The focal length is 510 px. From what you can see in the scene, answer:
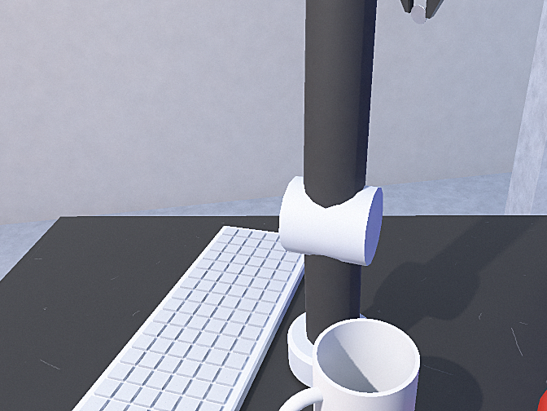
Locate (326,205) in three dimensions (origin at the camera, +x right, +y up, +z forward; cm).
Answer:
(3.9, 0.0, 37.2)

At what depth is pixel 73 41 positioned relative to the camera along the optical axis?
226.3cm

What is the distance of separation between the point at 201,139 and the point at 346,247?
2.236 meters

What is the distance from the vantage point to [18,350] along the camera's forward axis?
0.512m

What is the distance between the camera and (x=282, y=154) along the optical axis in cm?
263.2

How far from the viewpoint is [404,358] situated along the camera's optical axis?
0.361 m

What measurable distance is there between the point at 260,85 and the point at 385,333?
7.197 feet

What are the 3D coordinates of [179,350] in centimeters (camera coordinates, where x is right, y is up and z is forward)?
(-8.7, -13.4, 47.4)

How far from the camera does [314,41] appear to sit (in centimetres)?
33.5

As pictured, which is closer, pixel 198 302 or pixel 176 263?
pixel 198 302

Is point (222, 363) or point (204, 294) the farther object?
point (204, 294)

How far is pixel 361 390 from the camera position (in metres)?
0.404

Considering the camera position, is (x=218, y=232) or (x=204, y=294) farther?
(x=218, y=232)

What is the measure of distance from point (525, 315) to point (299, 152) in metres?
2.169

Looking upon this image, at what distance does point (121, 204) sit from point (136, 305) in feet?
7.156

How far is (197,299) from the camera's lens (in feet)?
1.766

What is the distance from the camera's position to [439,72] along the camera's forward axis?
253.4cm
